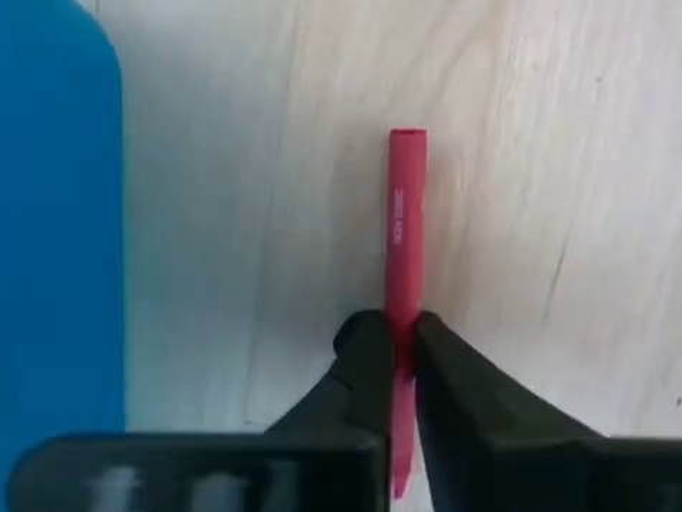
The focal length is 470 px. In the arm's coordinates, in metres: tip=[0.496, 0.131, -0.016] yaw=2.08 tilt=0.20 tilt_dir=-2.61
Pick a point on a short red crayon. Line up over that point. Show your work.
Short red crayon: pixel (403, 215)
Where the gripper would land: (400, 333)
Gap right in the picture ≈ -0.001 m
Gap up in the picture ≈ 0.029 m
Picture right, in the arm's axes = (cos(yaw), sin(yaw)) = (cos(2.08), sin(2.08)) = (-0.487, 0.873)
Picture up, in the arm's axes = (-sin(yaw), cos(yaw)) = (-0.873, -0.487)
Move = gap right × picture right + gap up × picture up = -0.001 × (-0.487, 0.873) + 0.029 × (-0.873, -0.487) = (-0.025, -0.015) m
Target = tip + move = (0.496, 0.131) + (-0.025, -0.015) = (0.471, 0.116) m
Length of the move = √((-0.025)² + (-0.015)²) = 0.029 m
Lined up already (within 0.02 m)? 0.029 ≥ 0.02, so no
